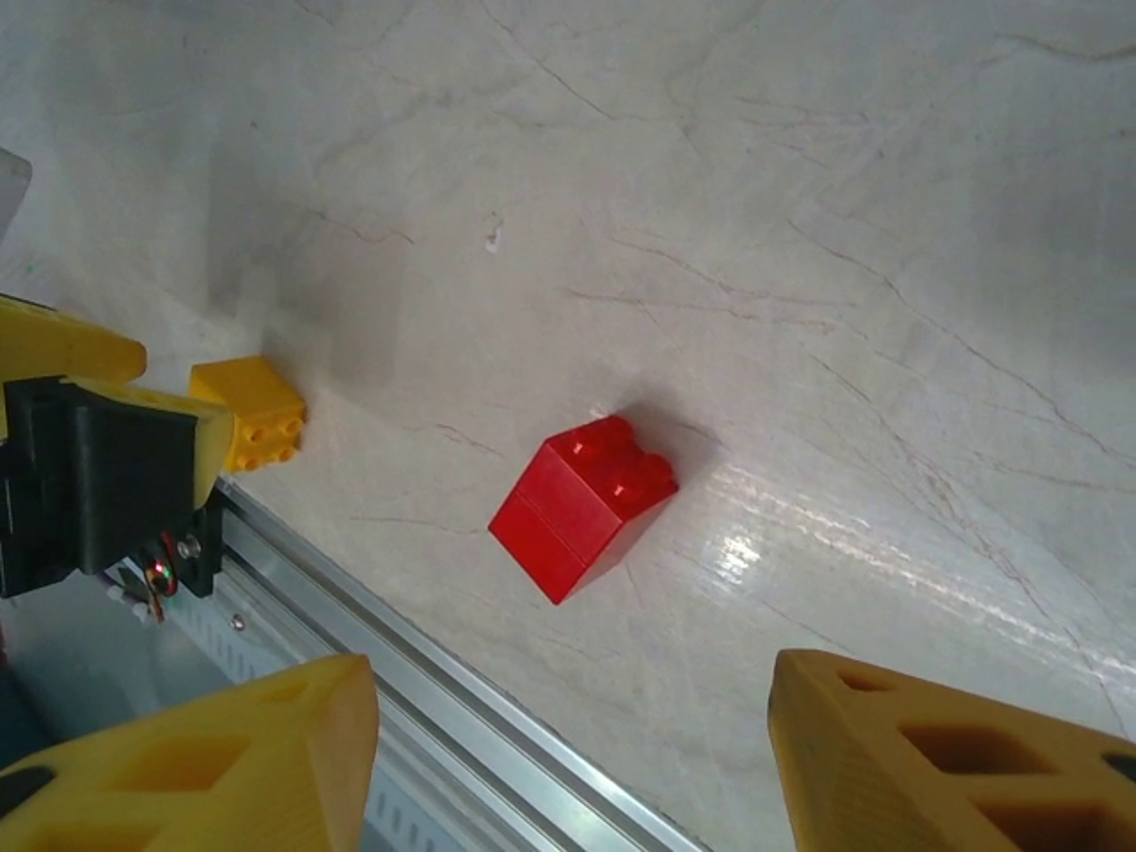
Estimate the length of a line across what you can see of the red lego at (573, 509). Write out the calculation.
True span ≈ 4.8 cm
Endpoints: (522, 563), (636, 444)
Span in pixels = √((636 - 522)² + (563 - 444)²) = 165 px
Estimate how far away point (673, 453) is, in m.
0.202
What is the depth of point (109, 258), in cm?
39.1
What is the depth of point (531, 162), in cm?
20.9
